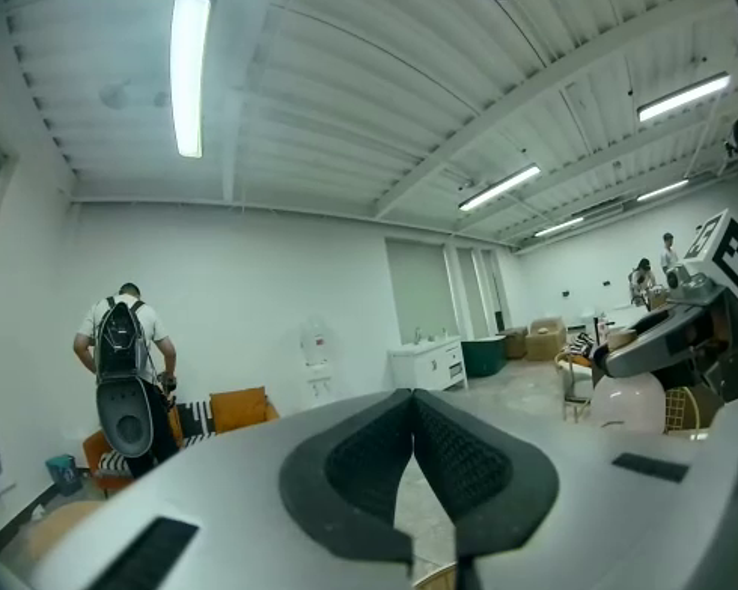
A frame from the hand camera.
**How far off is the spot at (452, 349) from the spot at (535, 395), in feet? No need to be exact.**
The distance is about 4 ft.

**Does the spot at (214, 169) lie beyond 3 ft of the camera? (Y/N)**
Y

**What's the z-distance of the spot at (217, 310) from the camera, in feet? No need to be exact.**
Depth: 7 ft.

